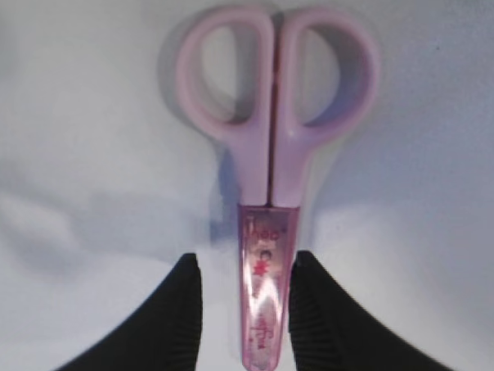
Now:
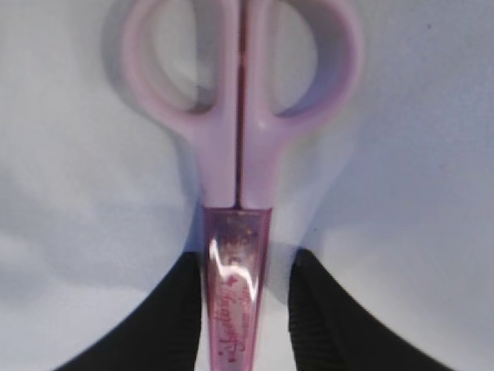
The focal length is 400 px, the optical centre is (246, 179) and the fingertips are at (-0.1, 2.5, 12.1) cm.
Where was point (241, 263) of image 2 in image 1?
[272, 256]
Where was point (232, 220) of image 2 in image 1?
[264, 217]
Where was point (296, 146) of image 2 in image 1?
[321, 152]
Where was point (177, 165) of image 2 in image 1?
[215, 169]
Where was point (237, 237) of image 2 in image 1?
[268, 232]
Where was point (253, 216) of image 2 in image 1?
[283, 213]
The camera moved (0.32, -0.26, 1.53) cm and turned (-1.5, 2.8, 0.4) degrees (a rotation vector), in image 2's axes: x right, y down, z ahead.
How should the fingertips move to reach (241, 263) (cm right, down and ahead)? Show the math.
In image 1: (272, 256)
Lens distortion: small
Without the rotation = (272, 256) rotated by (1.5, -2.8, -0.4) degrees = (253, 245)
Shift in y = 245 - 263 = -18 px
Pixels from centre = 245 - 179 = 66 px
Depth = (focal length * move down - pixels from centre * move ahead) / shift = (400 * (-0.26) - 66 * 1.53) / (-18) = (-104 - 100.98) / (-18) = -204.98 / (-18) = 11.4 cm
Right of the camera = (x - centre x) * depth / focal length = (241 - 246) * 11.4 / 400 = -0.1 cm
Down from the camera = (y - centre y) * depth / focal length = (263 - 179) * 11.4 / 400 = 2.4 cm
Offset = (right, down, depth) - fingertips = (-0.1, 2.4, 11.4) - (-0.1, 2.5, 12.1) = (0.0, -0.1, -0.7) cm
If I closed now, would that point be between the fingertips? yes
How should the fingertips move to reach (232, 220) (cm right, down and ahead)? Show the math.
In image 1: (264, 217)
Lens distortion: small
Without the rotation = (264, 217) rotated by (1.5, -2.8, -0.4) degrees = (245, 206)
Shift in y = 206 - 220 = -14 px
Pixels from centre = 206 - 179 = 27 px
Depth = (focal length * move down - pixels from centre * move ahead) / shift = (400 * (-0.26) - 27 * 1.53) / (-14) = (-104 - 41.31) / (-14) = -145.31 / (-14) = 10.4 cm
Right of the camera = (x - centre x) * depth / focal length = (232 - 246) * 10.4 / 400 = -0.4 cm
Down from the camera = (y - centre y) * depth / focal length = (220 - 179) * 10.4 / 400 = 1.1 cm
Offset = (right, down, depth) - fingertips = (-0.4, 1.1, 10.4) - (-0.1, 2.5, 12.1) = (-0.3, -1.4, -1.7) cm
If I closed now, would that point be between the fingertips? no
